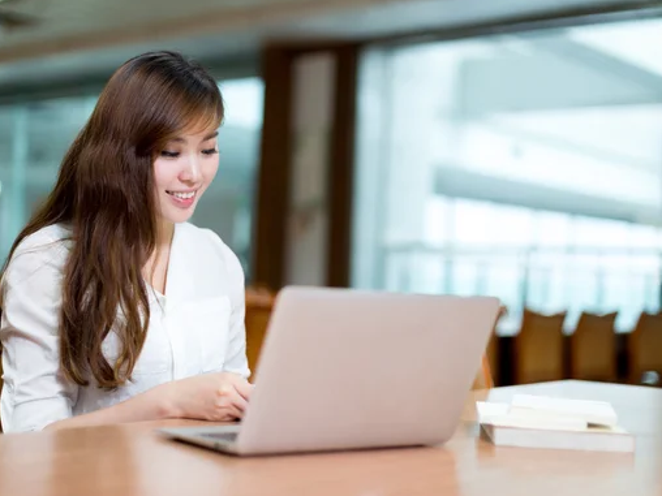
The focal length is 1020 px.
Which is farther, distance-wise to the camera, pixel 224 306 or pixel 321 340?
pixel 224 306

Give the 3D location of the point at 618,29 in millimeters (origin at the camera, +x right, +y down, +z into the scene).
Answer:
(1841, -1403, 6579)

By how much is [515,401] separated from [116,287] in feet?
2.07

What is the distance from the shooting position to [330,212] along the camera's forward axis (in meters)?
7.67

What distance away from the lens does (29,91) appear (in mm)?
10043

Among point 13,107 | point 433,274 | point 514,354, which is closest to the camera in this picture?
point 514,354

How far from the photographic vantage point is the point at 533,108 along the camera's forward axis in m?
6.90

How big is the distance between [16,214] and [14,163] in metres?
0.52

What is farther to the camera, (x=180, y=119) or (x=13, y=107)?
(x=13, y=107)

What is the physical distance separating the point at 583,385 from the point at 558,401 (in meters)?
0.75

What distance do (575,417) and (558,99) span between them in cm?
576

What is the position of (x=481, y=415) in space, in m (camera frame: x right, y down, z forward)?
(0.20, 0.22, 1.35)

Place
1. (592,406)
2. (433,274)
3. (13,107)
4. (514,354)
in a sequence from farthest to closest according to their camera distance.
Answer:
(13,107), (433,274), (514,354), (592,406)

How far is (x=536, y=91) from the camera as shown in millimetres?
6873

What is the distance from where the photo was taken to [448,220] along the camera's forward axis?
23.7ft

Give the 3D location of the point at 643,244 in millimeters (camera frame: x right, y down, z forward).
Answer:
(1935, -24, 6375)

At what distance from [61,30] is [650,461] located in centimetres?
763

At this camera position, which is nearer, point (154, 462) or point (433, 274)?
point (154, 462)

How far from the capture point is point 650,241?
6.35 metres

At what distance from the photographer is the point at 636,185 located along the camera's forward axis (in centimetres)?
645

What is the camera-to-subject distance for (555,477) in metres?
1.07

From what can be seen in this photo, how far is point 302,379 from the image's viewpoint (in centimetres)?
105

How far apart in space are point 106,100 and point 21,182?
9272 mm
